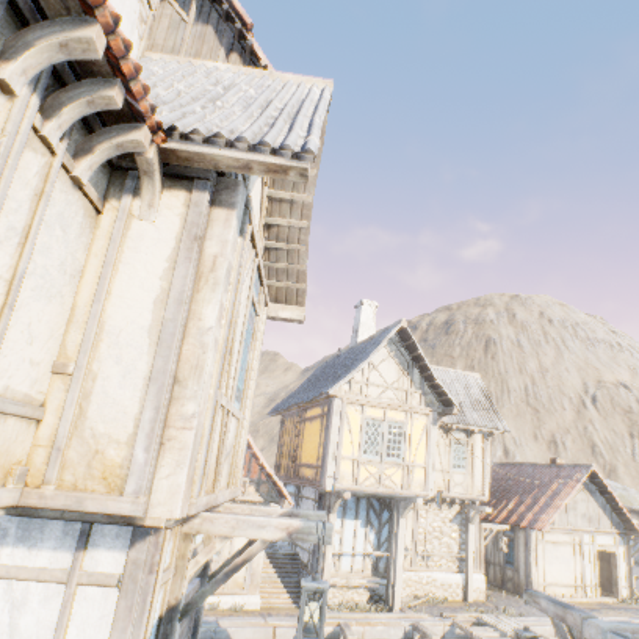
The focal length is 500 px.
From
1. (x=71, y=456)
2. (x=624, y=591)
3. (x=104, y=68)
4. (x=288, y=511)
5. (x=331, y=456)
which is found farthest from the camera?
(x=624, y=591)

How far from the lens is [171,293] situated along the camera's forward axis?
4.34 m

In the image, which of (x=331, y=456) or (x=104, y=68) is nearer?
(x=104, y=68)

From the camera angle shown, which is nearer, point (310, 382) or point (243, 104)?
point (243, 104)

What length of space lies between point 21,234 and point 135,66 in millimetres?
1385

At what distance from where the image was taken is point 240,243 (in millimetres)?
4965

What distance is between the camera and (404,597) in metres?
19.5

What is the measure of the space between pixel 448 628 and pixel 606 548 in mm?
11702

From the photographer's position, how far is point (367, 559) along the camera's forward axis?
18.8 metres

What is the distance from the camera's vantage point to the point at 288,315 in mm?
8865

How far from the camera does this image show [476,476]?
21950 millimetres

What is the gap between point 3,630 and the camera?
4.18 meters

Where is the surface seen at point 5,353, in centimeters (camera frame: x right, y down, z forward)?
(-208, 22, 352)

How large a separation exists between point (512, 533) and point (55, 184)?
25390 millimetres

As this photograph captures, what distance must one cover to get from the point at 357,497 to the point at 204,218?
54.8 ft

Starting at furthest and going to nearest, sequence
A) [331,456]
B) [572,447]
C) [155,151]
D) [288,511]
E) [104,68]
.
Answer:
[572,447] > [331,456] > [288,511] > [155,151] > [104,68]

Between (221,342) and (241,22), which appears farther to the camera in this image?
(241,22)

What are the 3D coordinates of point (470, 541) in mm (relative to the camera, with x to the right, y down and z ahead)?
(6517, 9430, 21234)

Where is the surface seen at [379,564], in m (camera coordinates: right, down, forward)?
(2.32, 9.12, 18.86)

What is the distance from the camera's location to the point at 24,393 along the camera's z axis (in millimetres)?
3815

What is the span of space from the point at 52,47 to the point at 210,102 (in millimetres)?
2842

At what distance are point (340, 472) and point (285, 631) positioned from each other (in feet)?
15.8

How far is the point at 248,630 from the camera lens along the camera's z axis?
15.1 metres
